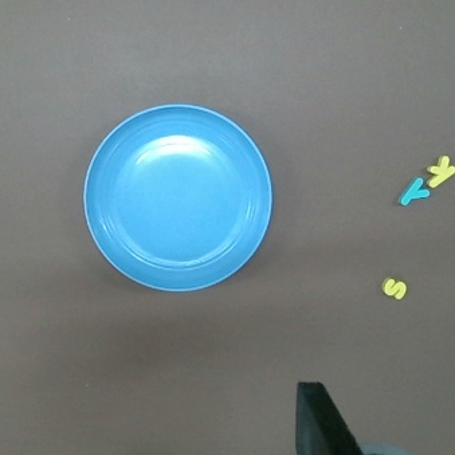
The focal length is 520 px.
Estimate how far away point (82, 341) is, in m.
0.59
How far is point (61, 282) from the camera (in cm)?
58.2
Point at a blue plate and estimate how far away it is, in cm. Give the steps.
Location: (177, 188)
Edges: (85, 197), (271, 197)
Size in pixels = 271 - 85 = 186 px
True size ≈ 19.7 cm
Depth = focal length · true size / size in pixels = 520 · 19.7 / 186 = 55.1 cm
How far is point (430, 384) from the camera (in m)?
0.59
